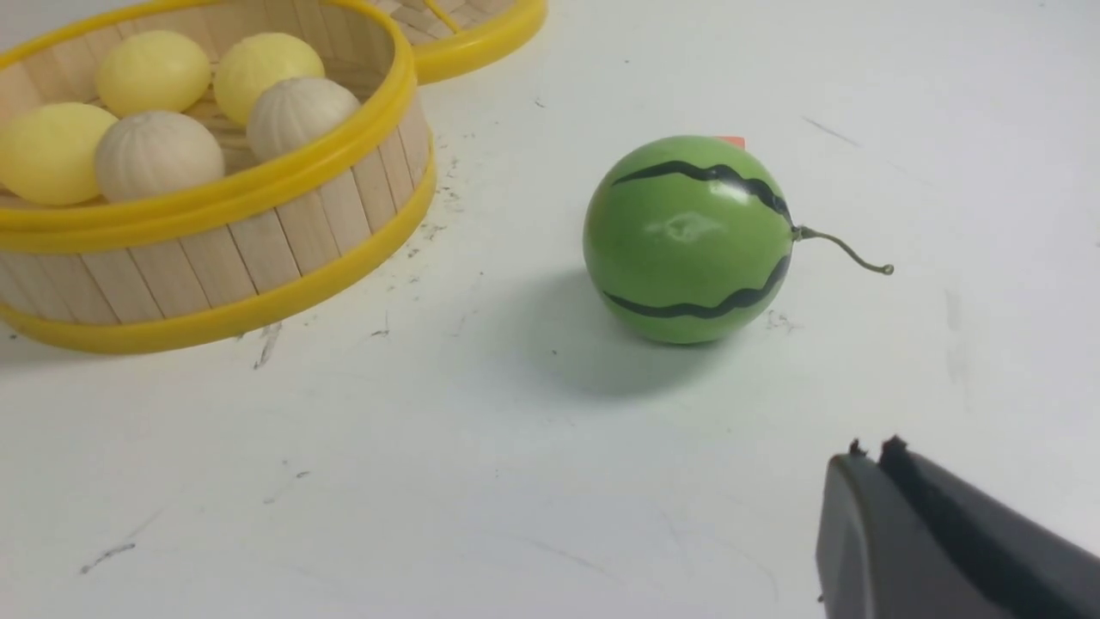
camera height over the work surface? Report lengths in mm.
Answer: Approximately 219 mm
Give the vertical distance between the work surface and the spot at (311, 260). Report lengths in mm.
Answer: Approximately 22 mm
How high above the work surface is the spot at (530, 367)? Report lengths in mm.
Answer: Approximately 0 mm
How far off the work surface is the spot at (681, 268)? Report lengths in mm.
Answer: Approximately 53 mm
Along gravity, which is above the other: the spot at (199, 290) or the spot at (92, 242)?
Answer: The spot at (92, 242)
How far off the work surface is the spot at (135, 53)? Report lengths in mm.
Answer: Approximately 63 mm
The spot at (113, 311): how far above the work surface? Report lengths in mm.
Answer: Approximately 22 mm
